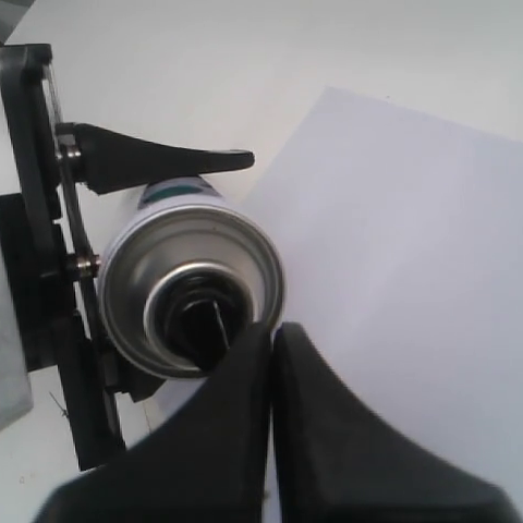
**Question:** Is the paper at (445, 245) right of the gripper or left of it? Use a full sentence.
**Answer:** In this image, the paper at (445, 245) sits on the gripper's right.

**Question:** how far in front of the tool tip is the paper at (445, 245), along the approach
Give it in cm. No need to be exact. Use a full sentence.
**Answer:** The approach depth from the fingertips to the paper at (445, 245) is about 11 cm.

